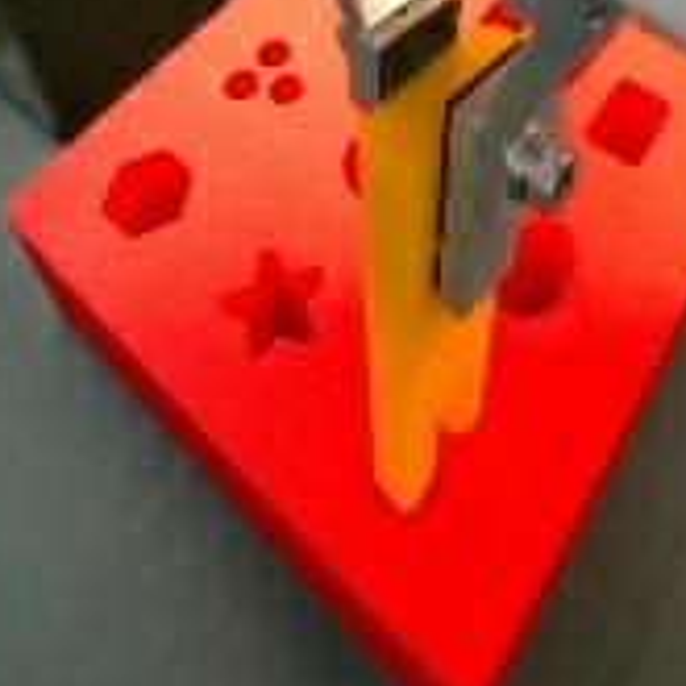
At what distance from the camera does the surface at x=68, y=488 appear?
Roughly 263 mm
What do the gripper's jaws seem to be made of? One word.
Metal
Work out whether the red block @ x=251, y=417 or the star @ x=276, y=305 is the more distant one.
The star
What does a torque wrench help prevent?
Over- or under-tightening bolts
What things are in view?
A metal gripper, a yellow-orange piece and a red block with shaped holes are in view, on a grey surface.
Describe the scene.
A metal gripper holds a yellow-orange piece upright at a red block. The block's top has holes in several shapes, including a star, a hexagon and a group of three small circles. The block sits on a grey surface.
What's the depth of the surface at x=143, y=334 in this frame?
Roughly 232 mm
Tell me if the surface at x=538, y=130 is farther away than the surface at x=654, y=430.
No
